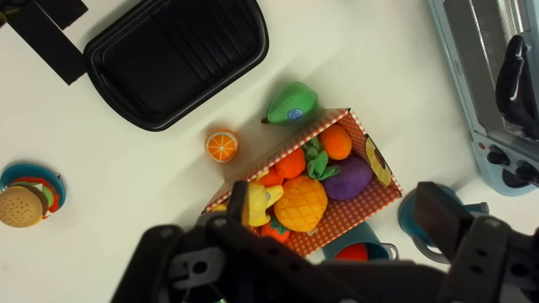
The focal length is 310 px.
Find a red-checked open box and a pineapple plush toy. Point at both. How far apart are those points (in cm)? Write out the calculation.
Red-checked open box: pixel (349, 213), depth ≈ 51.3 cm
Pineapple plush toy: pixel (300, 203), depth ≈ 49.0 cm
Difference across the image ≈ 8.5 cm
Depth difference = 51.3 - 49.0 = 2.3 cm
Distance = √(difference across the image² + depth difference²) = √(8.5² + 2.3²) = 8.8 cm
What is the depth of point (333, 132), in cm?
48.2
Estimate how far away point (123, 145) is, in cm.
50.5
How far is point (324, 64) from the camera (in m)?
0.487
